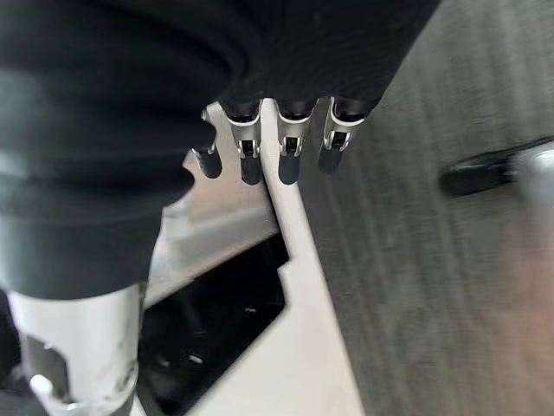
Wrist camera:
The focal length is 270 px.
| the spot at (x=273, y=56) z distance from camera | 2.7 in |
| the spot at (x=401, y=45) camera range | 2.8 in |
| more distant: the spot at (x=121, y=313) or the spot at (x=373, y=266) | the spot at (x=373, y=266) |
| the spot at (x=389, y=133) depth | 24.3 in |
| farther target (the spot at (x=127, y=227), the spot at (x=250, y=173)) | the spot at (x=250, y=173) |
